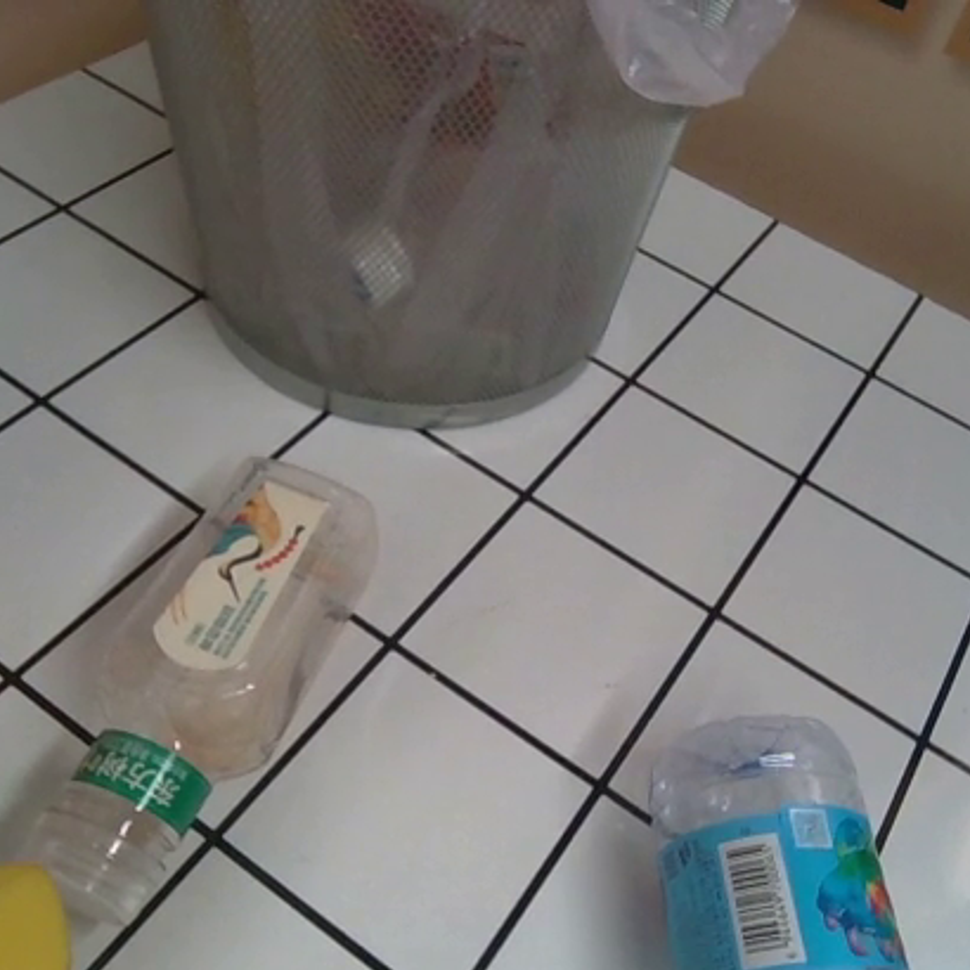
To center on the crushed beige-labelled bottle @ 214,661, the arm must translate left.
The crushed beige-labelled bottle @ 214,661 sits 30 cm from the camera.
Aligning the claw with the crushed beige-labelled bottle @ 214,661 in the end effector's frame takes 10 cm left and 9 cm down.
